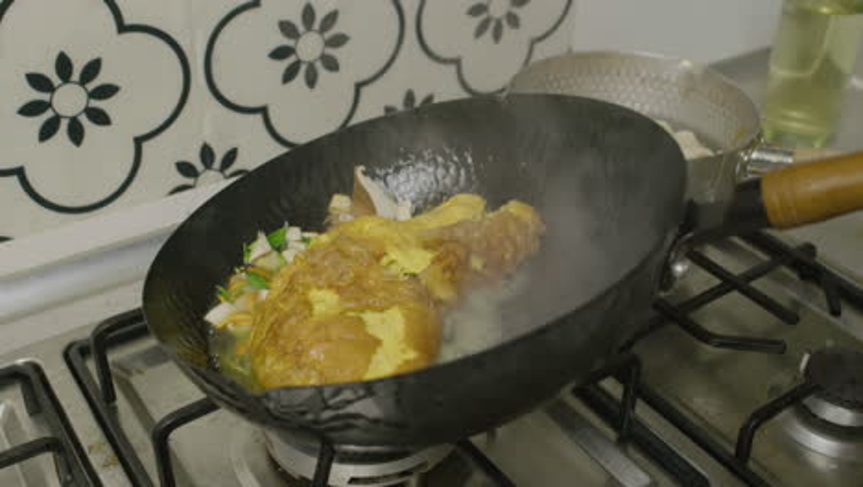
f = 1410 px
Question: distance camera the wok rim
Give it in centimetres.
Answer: 70.8

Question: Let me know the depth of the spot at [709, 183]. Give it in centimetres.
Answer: 92.4

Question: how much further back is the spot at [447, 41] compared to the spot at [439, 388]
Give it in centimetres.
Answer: 30.7

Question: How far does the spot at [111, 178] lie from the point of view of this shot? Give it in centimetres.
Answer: 92.0

